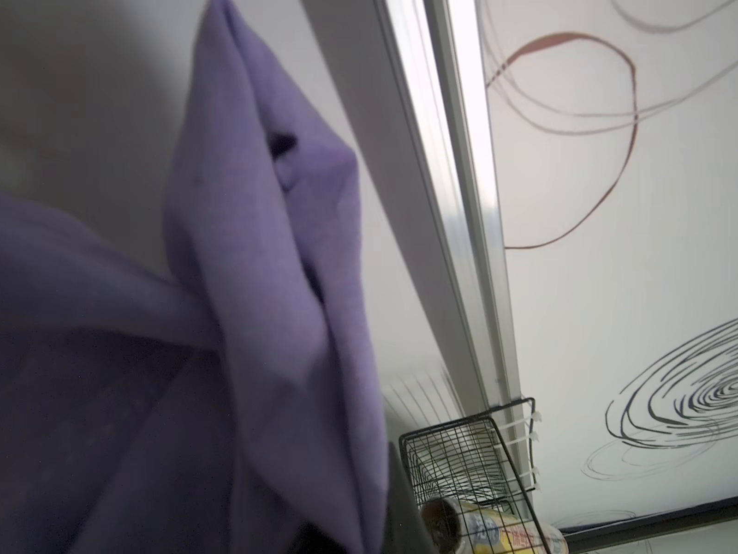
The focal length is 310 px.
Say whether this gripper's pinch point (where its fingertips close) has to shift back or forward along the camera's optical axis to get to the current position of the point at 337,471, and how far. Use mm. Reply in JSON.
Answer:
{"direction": "back", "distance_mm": 29}

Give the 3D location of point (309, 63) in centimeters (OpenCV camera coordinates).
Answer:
(-2.8, -9.4, 14.6)

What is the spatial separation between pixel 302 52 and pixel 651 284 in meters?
0.31

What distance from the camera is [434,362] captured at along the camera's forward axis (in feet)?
0.97

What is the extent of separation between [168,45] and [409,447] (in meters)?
0.31

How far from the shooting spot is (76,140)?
0.15m

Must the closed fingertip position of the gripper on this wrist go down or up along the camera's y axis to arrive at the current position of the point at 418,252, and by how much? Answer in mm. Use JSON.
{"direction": "up", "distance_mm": 67}

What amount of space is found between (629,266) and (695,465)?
579mm

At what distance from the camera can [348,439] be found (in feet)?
0.23

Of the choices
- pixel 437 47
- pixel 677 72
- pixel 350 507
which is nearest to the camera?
pixel 350 507

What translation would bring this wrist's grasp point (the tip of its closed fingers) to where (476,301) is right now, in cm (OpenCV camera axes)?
(7.2, -3.6, 10.9)

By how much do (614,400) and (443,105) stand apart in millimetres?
417

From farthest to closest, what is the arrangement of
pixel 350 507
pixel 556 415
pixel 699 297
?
pixel 556 415 → pixel 699 297 → pixel 350 507

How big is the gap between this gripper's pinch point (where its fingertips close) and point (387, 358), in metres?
0.19

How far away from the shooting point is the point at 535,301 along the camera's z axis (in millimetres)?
260

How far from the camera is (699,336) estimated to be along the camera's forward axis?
0.32m

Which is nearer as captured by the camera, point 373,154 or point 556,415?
point 373,154

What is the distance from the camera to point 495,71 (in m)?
0.16

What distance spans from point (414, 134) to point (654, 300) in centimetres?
27.4

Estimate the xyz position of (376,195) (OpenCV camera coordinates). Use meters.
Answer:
(0.004, -0.046, 0.189)

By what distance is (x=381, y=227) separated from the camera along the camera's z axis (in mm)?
203

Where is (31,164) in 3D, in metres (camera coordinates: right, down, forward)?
(-0.174, -0.055, 0.157)

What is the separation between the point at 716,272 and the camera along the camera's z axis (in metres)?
0.26

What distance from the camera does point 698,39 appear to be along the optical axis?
0.16 metres

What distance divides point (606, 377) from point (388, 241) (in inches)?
12.23

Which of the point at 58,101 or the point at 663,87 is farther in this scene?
the point at 663,87

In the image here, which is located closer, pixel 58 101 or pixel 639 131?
pixel 58 101
